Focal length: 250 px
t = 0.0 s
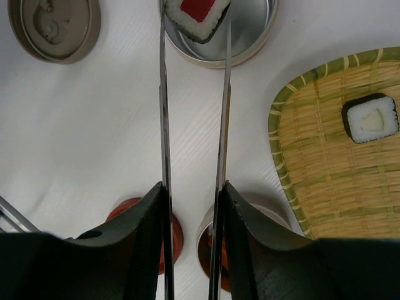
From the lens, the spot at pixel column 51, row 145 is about 35.7 cm away.
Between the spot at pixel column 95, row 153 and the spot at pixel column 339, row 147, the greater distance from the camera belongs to the spot at pixel column 95, row 153.
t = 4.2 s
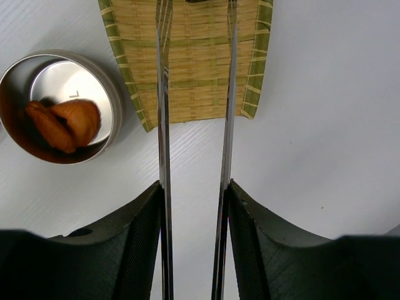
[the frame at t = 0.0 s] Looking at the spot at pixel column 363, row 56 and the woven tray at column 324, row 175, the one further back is the woven tray at column 324, row 175.
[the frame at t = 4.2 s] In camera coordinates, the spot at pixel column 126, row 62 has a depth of 24.9 cm.
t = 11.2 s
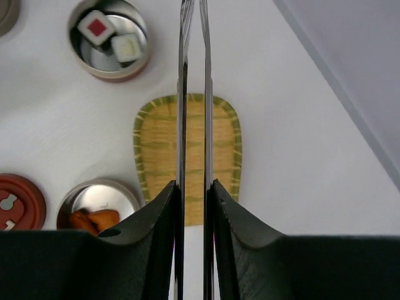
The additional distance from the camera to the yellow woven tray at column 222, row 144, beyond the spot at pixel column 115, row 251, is 36.1 cm.
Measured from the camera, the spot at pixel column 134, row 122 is 36.2 cm away.
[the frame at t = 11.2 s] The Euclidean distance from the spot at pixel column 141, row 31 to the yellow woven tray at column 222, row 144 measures 22.0 cm.
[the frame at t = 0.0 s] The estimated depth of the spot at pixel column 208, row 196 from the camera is 32.3 cm.
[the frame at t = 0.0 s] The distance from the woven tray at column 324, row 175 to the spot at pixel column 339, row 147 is 3.4 cm.
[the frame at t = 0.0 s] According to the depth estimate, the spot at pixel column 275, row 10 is 24.6 cm from the camera.
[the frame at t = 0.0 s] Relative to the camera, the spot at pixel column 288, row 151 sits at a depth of 26.6 cm.
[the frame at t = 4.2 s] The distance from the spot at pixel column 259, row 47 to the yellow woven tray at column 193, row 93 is 8.5 cm.
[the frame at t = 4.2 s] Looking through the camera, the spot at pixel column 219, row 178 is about 33.7 cm away.
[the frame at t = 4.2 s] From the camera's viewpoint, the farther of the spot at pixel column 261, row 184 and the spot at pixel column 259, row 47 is the spot at pixel column 261, row 184.
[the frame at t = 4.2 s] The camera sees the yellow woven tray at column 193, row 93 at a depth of 27.6 cm.
